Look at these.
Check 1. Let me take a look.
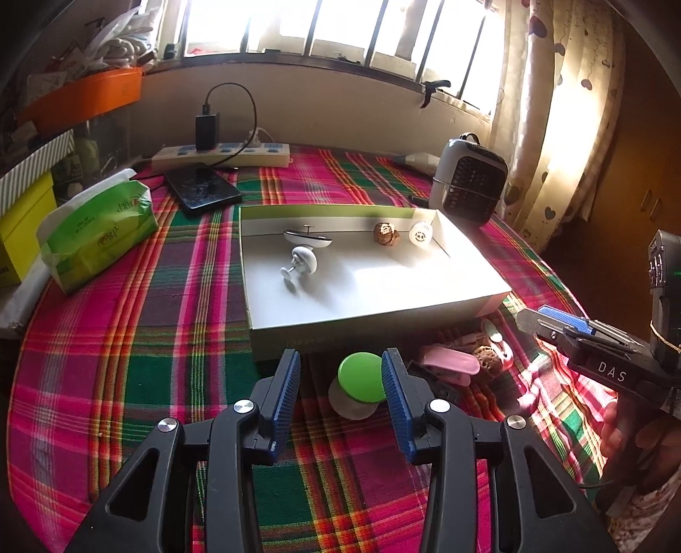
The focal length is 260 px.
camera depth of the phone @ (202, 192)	29.0 cm
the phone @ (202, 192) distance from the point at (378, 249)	23.5 cm
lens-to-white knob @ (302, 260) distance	21.5 cm
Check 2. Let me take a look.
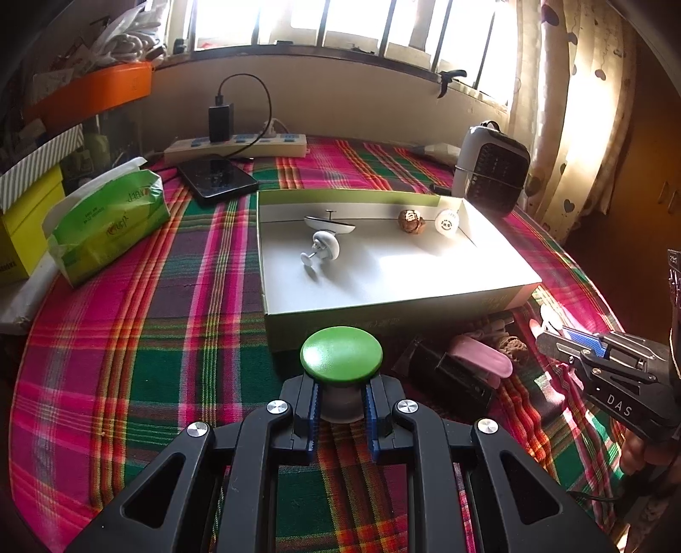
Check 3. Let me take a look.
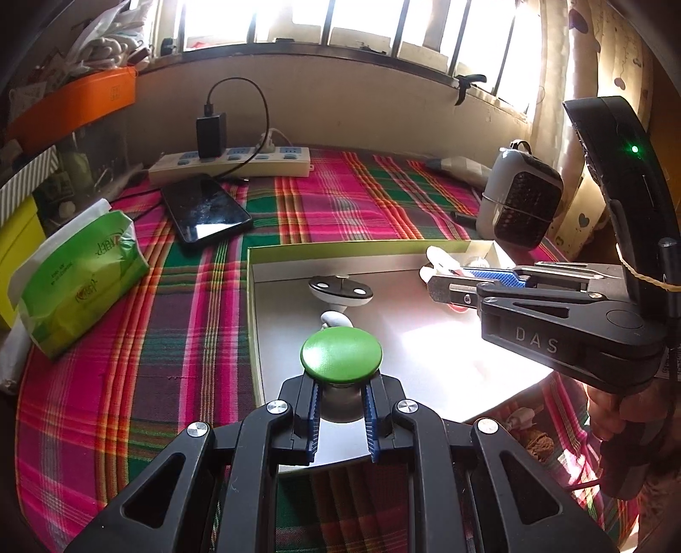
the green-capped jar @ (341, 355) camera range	10.1 cm
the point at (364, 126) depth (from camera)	46.1 cm
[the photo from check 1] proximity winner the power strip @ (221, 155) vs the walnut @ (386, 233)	The walnut
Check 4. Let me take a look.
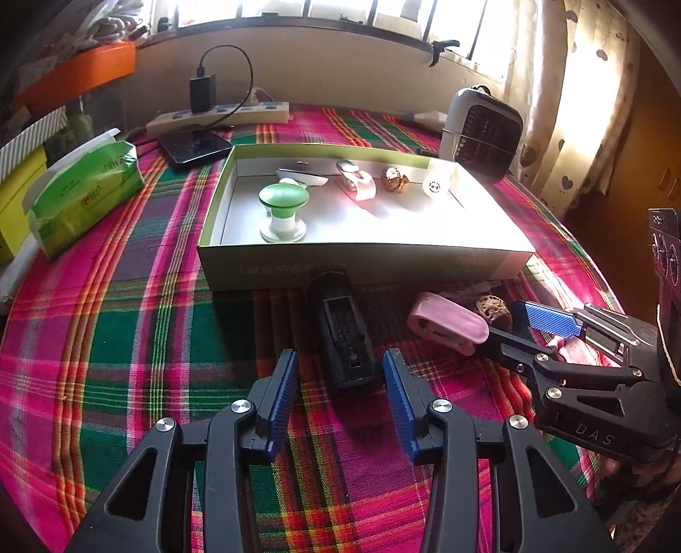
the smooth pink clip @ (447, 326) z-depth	13.2 cm
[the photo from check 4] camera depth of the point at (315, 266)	14.2 cm
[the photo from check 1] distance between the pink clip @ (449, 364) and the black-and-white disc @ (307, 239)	15.6 cm
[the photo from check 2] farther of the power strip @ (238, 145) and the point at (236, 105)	The point at (236, 105)
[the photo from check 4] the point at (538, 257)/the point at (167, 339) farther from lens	The point at (538, 257)
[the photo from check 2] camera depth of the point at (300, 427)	7.3 cm
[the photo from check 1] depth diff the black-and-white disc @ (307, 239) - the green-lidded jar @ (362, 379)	9.0 cm
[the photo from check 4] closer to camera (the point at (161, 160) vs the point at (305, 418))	The point at (305, 418)
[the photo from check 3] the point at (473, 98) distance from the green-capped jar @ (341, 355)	64.2 cm
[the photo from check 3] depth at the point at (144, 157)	36.8 cm
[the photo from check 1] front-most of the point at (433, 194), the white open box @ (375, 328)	The white open box @ (375, 328)
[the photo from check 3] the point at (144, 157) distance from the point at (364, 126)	45.6 cm
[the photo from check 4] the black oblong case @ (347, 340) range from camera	12.0 cm
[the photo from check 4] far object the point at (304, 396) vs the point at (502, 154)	The point at (502, 154)
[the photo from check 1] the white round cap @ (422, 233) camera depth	29.1 cm
